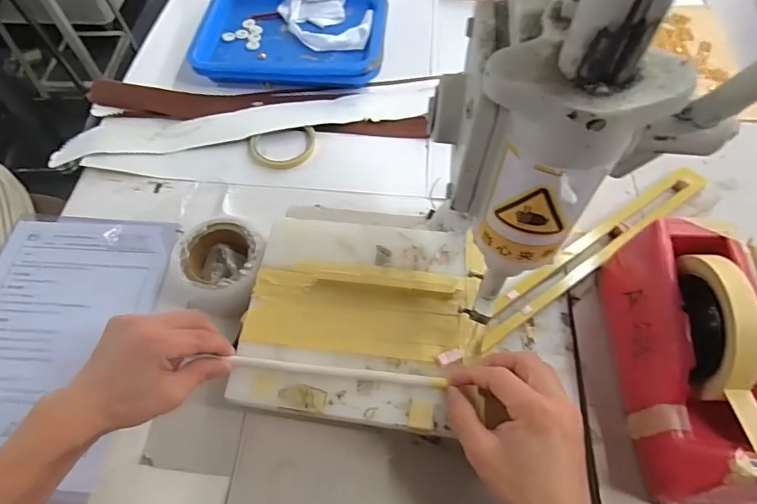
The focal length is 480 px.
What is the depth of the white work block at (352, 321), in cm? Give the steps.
Opposite edges: (249, 298), (477, 335)
Real size ≈ 22.1 cm
Size in the image = √((477 - 249)² + (335 - 298)²) = 231 px
Distance from the camera = focal length · real size / size in the image = 480 · 22.1 / 231 = 45.9 cm
